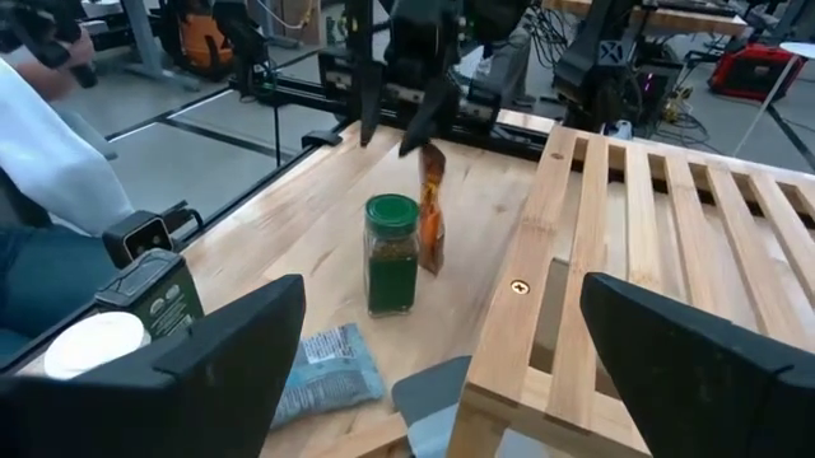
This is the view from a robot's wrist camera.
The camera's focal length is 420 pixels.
the green-lidded jar measured width (cm): 4.4
the grey pouch at pixel (335,381) distance from the green-lidded jar at pixel (391,209) (cm): 13.8
